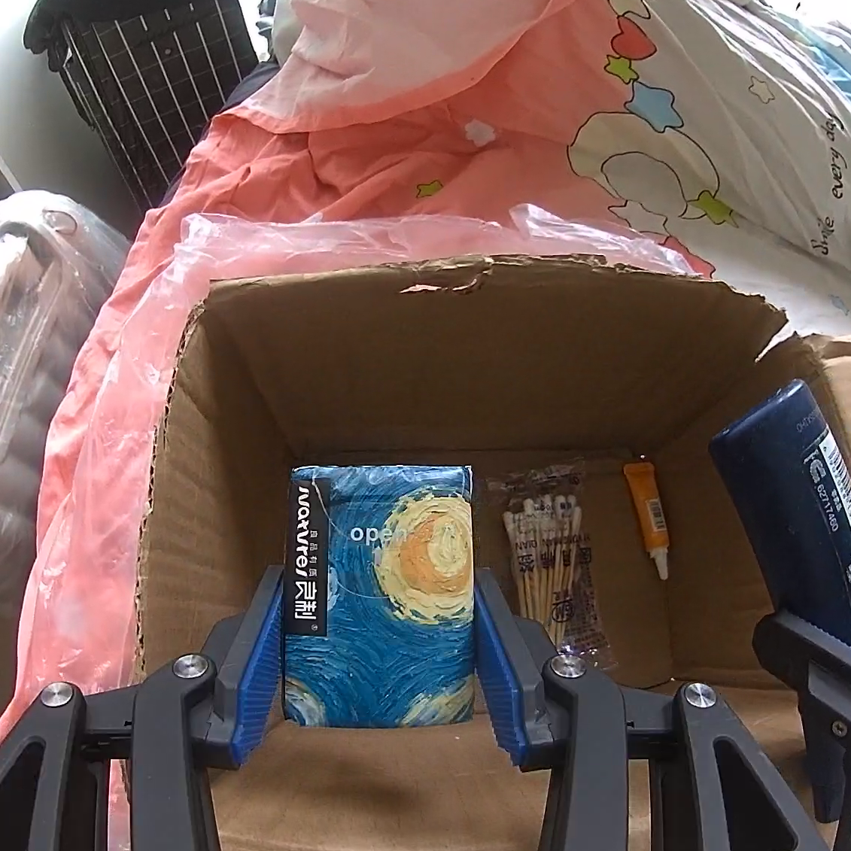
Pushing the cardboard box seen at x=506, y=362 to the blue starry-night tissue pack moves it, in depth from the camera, closer
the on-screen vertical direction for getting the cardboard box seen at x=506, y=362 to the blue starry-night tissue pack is down
